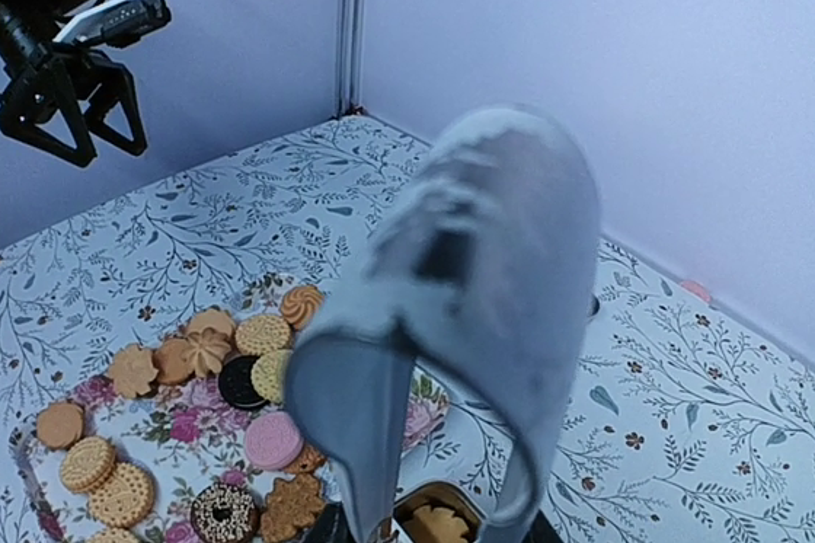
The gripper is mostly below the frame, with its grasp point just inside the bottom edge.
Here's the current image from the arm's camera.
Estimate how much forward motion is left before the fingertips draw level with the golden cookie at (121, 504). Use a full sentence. Measured along the approach axis, the fingertips are short of the golden cookie at (121, 504) by 10.6 cm.
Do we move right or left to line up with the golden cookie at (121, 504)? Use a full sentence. Relative to the end effector, the golden cookie at (121, 504) falls on the left.
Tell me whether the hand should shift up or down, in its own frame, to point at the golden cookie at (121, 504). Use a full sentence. In the gripper's own frame, pointing straight at the golden cookie at (121, 504) requires the gripper to move down.
